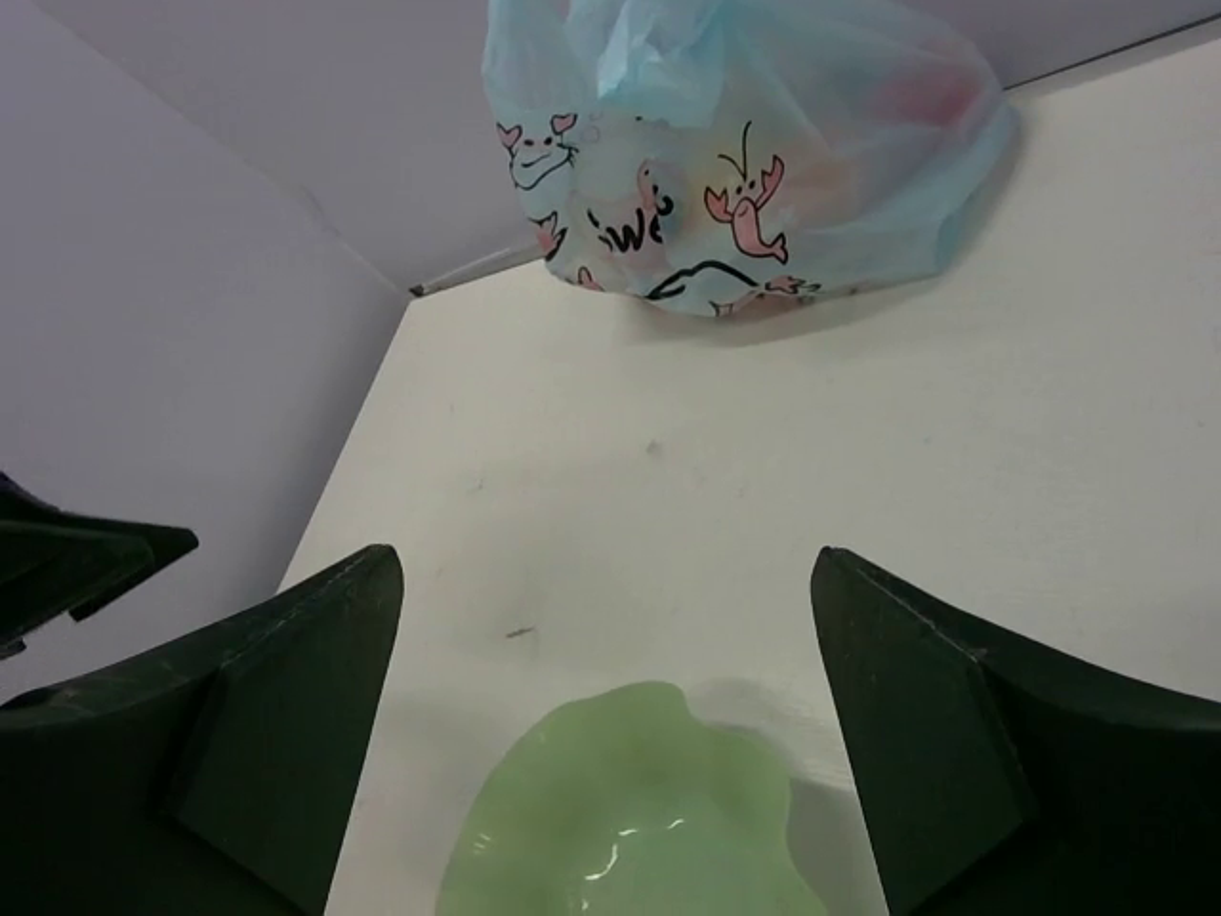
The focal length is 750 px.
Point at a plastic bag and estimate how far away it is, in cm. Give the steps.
Position in the image: (714, 153)
Endpoints: (508, 157), (1000, 157)
Span in the image = 1000 - 508 = 492 px
True span ≈ 32.7 cm
Depth = focal length · true span / span in the image = 750 · 32.7 / 492 = 49.8 cm
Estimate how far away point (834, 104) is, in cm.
45.2
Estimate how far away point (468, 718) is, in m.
0.538
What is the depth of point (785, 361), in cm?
51.6
